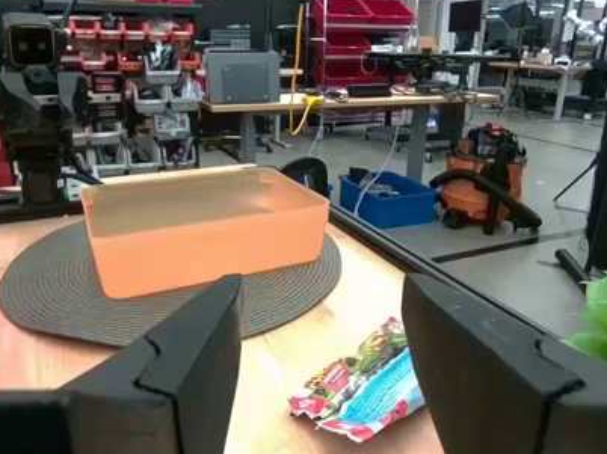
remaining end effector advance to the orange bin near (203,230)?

Around 13.3 in

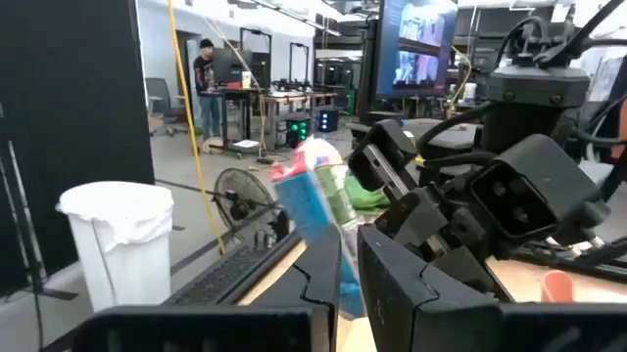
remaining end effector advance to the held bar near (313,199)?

Around 1.4 in

